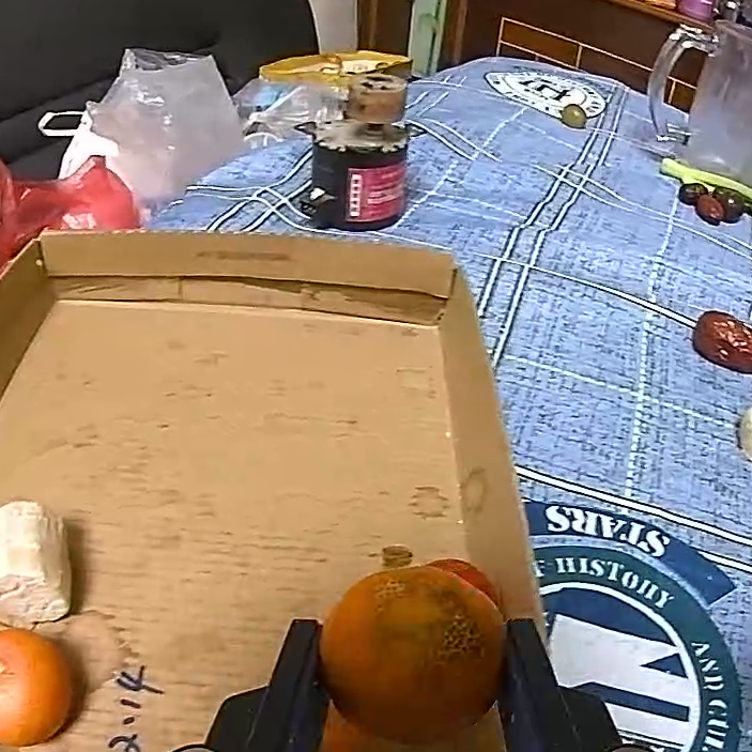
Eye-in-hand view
How broad is the orange near (411, 657) (mm)? -> 30 mm
Is it the orange near (411, 657) or the cardboard tray near (250, 367) that's farther from the camera? -> The cardboard tray
dist the orange near (411, 657) to the cardboard tray near (250, 367) (mm)? -> 198 mm
